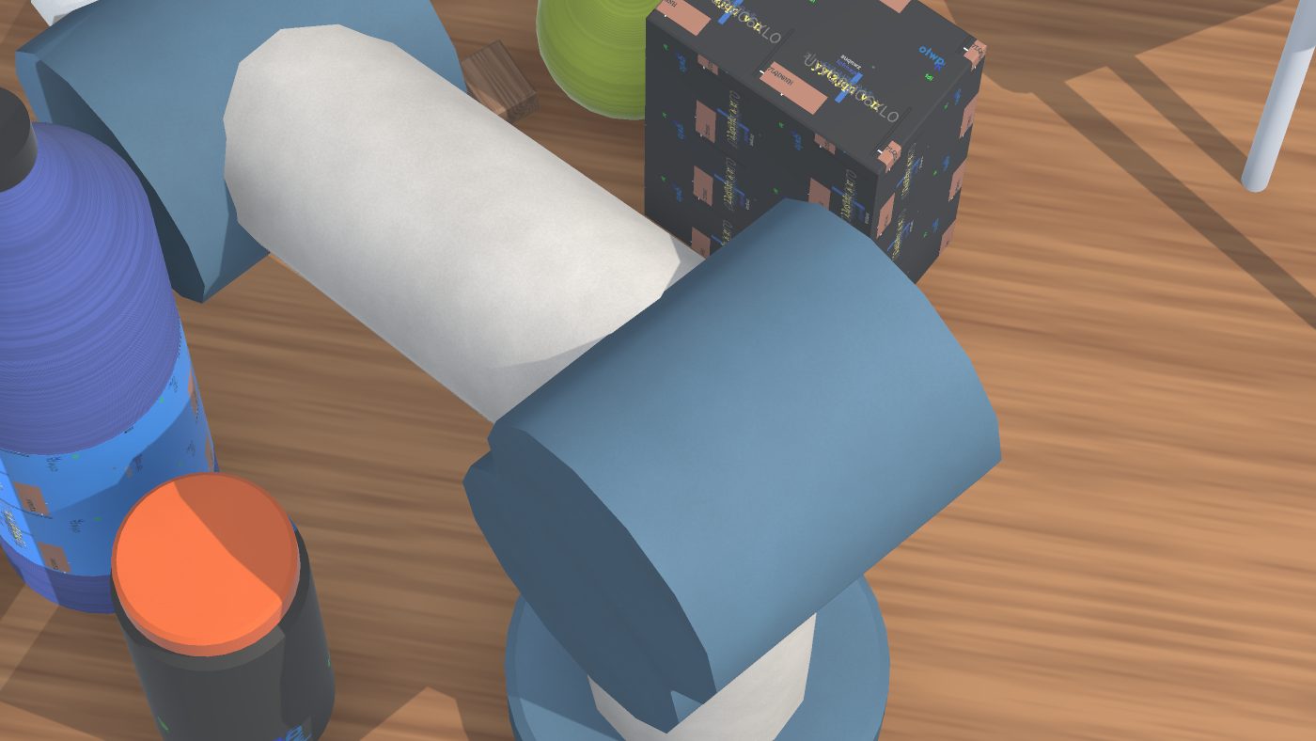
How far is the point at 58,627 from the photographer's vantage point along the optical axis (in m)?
1.403

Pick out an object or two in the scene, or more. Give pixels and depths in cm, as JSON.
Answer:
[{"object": "box", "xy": [809, 118], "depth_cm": 131.4}, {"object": "jar", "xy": [222, 613], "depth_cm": 125.0}]

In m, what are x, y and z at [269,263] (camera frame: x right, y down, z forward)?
(-0.154, -0.042, 1.467)

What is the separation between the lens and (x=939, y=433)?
1120 millimetres

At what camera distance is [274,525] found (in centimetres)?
126.3

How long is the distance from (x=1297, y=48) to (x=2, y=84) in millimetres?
519

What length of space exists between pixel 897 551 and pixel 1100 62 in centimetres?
23.2

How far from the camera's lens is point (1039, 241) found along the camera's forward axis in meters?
1.473

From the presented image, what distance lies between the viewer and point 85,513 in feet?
4.311

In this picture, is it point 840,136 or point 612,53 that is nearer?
point 840,136

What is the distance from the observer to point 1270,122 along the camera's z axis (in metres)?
1.431

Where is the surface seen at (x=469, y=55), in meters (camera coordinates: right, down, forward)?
(-0.076, -0.127, 1.487)

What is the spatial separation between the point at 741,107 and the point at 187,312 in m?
0.257

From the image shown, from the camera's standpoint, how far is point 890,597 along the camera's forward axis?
1410 mm

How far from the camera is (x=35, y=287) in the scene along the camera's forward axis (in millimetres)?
1177

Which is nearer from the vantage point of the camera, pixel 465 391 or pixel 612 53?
pixel 465 391

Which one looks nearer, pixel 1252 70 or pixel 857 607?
pixel 857 607

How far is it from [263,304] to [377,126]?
25.2cm
